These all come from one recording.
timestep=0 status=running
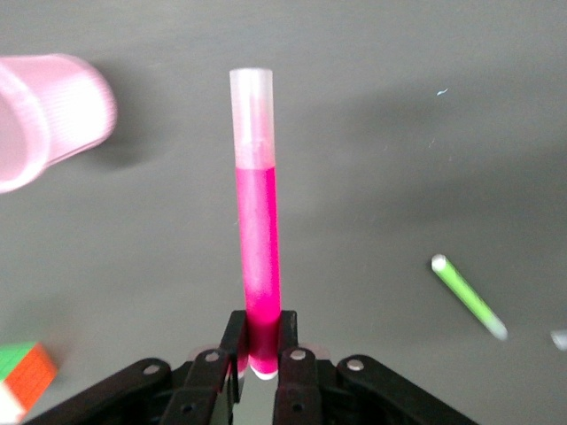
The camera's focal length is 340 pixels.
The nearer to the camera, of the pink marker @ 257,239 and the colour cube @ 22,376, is the pink marker.
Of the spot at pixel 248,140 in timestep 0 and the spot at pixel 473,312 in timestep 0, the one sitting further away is the spot at pixel 473,312 in timestep 0.
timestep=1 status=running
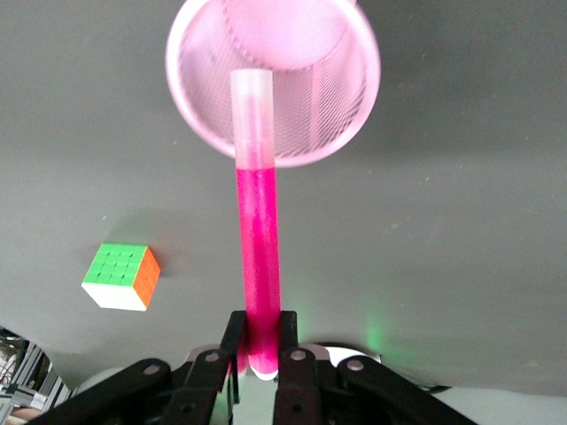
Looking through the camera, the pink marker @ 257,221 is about 132 mm away.
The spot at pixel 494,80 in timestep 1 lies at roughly 236 mm from the camera.
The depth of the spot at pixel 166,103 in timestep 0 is 303 mm.
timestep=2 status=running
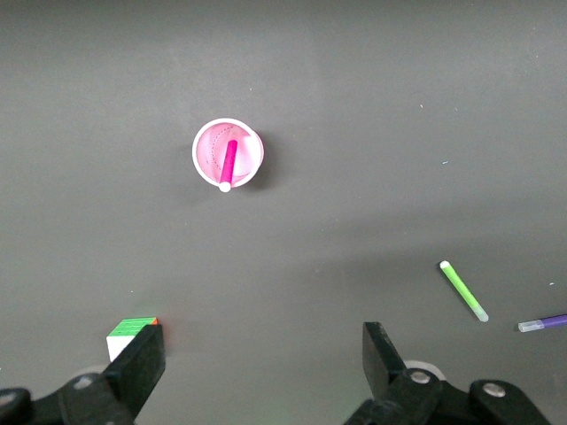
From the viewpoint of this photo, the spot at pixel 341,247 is 574 mm away.
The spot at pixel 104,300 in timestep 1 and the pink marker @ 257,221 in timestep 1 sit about 372 mm from each other.
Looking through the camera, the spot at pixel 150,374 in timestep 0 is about 107 mm away.
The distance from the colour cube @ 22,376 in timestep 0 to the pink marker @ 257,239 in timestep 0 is 463 mm.
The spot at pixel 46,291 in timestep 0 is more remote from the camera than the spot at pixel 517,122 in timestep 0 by 106 mm.
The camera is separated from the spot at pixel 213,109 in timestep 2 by 530 mm.
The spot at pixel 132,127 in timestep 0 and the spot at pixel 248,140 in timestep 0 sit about 237 mm from each other.
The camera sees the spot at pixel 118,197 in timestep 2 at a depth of 560 mm.
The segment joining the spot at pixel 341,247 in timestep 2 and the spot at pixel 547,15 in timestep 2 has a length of 457 mm.
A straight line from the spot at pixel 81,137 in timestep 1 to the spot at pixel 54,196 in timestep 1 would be 107 mm long.
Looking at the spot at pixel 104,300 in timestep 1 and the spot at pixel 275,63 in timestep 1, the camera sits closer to the spot at pixel 275,63 in timestep 1.
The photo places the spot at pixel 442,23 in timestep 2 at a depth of 502 mm.
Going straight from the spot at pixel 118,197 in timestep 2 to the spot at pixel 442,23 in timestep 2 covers 569 mm.
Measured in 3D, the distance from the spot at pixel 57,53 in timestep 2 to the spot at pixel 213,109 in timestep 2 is 249 mm.
